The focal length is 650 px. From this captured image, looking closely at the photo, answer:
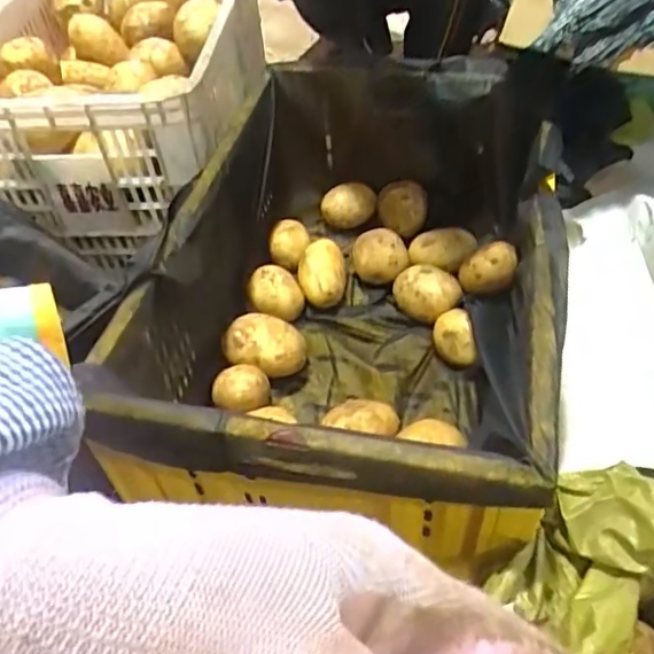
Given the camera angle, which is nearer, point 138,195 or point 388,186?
point 138,195

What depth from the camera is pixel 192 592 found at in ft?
0.336

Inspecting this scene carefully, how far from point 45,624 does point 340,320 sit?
2.527 ft

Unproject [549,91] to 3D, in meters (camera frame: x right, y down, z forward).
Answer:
(0.262, -0.278, 0.767)

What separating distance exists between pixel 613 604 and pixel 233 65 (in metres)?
0.802

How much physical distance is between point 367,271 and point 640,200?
1.140ft

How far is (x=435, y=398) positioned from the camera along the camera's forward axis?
2.542 feet

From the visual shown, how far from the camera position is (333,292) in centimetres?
86.2

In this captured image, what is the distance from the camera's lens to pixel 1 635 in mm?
97

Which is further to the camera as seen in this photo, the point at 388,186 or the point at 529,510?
the point at 388,186

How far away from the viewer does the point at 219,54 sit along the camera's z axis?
0.859 meters

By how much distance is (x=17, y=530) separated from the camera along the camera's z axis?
115 mm

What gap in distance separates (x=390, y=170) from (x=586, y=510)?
60.2 centimetres

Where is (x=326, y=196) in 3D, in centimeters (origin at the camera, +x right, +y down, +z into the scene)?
(-0.1, -19.6, 98.0)

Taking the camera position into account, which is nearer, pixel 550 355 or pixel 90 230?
pixel 550 355

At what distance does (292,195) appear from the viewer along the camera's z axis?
1006 millimetres

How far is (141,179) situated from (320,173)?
29.1cm

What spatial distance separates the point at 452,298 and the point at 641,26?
1.208 ft

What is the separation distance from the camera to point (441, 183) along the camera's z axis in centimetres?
97.3

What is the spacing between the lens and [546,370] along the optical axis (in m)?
0.530

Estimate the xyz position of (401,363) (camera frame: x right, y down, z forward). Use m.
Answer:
(0.090, 0.044, 0.791)

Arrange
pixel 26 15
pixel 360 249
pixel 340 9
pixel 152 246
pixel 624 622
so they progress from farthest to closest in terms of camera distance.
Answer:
pixel 340 9 > pixel 26 15 > pixel 360 249 > pixel 152 246 > pixel 624 622

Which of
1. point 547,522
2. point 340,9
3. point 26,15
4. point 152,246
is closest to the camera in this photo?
point 547,522
